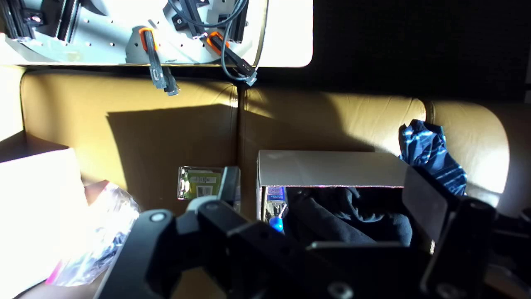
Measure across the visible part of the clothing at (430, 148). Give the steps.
Actual span ≈ 23.8 cm
Edges: (400, 128), (464, 172)
Span in pixels = sqrt((464 - 400)^2 + (172 - 128)^2) = 78 px
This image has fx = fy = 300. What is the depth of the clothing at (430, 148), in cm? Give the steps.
Depth = focal length * actual span / span in pixels = 300 * 23.8 / 78 = 91.5 cm
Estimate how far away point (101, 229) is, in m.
0.816
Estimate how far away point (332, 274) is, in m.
0.073
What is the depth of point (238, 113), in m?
0.895
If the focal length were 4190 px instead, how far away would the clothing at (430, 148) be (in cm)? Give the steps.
Depth = focal length * actual span / span in pixels = 4190 * 23.8 / 78 = 1278.5 cm
